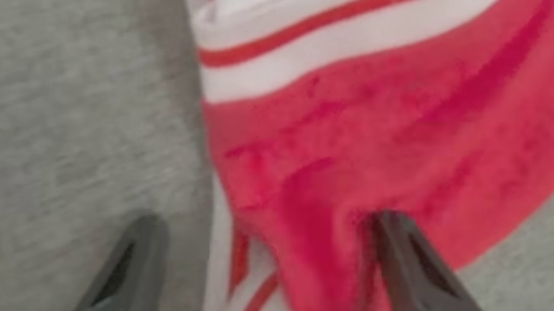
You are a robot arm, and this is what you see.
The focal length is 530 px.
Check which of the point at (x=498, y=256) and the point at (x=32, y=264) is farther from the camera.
the point at (x=498, y=256)
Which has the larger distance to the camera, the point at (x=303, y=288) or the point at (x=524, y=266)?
the point at (x=524, y=266)
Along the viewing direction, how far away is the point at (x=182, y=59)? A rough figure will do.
12 centimetres
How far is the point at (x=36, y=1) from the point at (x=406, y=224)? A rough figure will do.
9 centimetres
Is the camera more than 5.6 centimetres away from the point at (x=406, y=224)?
yes
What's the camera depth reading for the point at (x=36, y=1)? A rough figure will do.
11 centimetres
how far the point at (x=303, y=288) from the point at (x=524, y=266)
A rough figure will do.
7 centimetres
